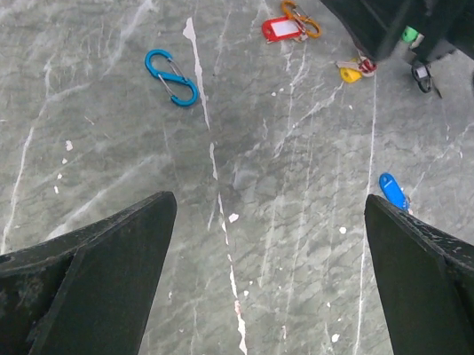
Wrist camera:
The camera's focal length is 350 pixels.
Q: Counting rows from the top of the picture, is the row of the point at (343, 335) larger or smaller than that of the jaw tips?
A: larger
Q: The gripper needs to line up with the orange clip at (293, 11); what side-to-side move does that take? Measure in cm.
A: right by 0.6
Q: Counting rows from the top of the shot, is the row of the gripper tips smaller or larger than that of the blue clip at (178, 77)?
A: larger
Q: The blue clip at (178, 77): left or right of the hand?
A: left
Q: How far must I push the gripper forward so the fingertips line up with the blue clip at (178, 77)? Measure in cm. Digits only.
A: 14.7
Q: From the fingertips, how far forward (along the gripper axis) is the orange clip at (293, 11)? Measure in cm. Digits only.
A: 27.0
